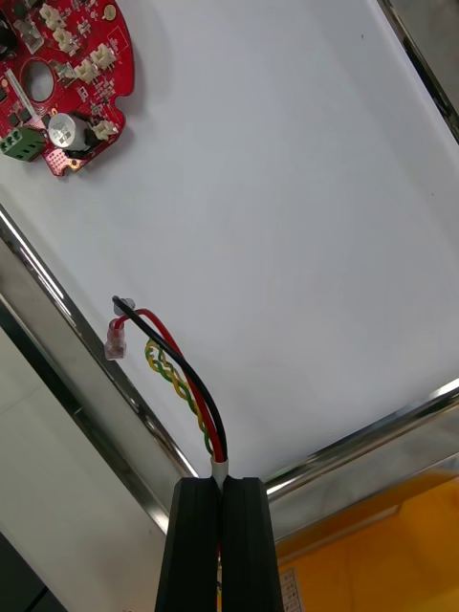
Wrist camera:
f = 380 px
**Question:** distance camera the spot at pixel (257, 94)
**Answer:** Looks like 18.1 cm.

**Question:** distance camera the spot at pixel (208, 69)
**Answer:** Looks like 18.2 cm.

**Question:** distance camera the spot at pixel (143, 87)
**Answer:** Looks like 18.7 cm.

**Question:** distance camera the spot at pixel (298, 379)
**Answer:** Looks like 20.9 cm.

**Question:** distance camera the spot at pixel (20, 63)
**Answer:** Looks like 18.7 cm.

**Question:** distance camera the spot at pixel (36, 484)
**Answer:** Looks like 25.5 cm.

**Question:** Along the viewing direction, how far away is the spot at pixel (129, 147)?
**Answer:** 19.4 cm or so.

